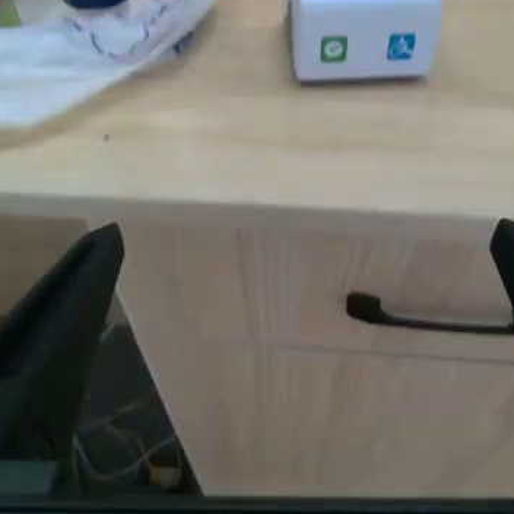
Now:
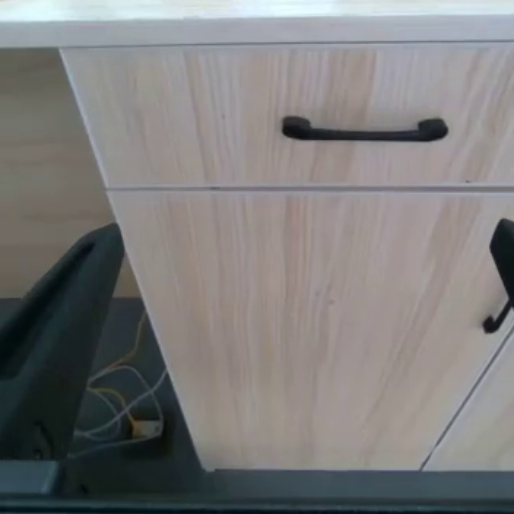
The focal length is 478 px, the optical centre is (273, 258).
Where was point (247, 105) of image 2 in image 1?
[306, 283]
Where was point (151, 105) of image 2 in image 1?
[191, 274]
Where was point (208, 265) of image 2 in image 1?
[241, 393]
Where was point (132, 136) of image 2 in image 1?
[167, 295]
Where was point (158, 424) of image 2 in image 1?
[177, 472]
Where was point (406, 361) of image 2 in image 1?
[449, 477]
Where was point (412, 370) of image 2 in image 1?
[454, 484]
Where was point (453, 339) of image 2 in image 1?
[506, 469]
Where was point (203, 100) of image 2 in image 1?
[254, 274]
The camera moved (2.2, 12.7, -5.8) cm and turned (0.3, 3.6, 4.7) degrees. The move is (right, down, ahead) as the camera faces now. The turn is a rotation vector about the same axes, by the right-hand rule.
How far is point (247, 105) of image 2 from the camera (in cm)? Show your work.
Same point in image 1: (306, 283)
Lens distortion: small
With the camera's turn undone = (306, 283) rotated by (-0.3, -3.6, -4.7) degrees = (278, 284)
Parallax in y = 284 − 105 = 179 px
Pixels from centre = 284 − 258 = 26 px
Depth = (focal length × move down − pixels from centre × move ahead) ÷ parallax = (478 × 12.7 − 26 × (-5.8)) ÷ 179 = (6070.6 − (-150.8)) ÷ 179 = 6221.4 ÷ 179 = 34.8 cm
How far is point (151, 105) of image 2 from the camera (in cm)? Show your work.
Same point in image 1: (191, 274)
Lens distortion: small
With the camera's turn undone = (191, 274) rotated by (-0.3, -3.6, -4.7) degrees = (161, 285)
Parallax in y = 285 − 105 = 180 px
Pixels from centre = 285 − 258 = 27 px
Depth = (focal length × move down − pixels from centre × move ahead) ÷ parallax = (478 × 12.7 − 27 × (-5.8)) ÷ 180 = (6070.6 − (-156.6)) ÷ 180 = 6227.2 ÷ 180 = 34.6 cm
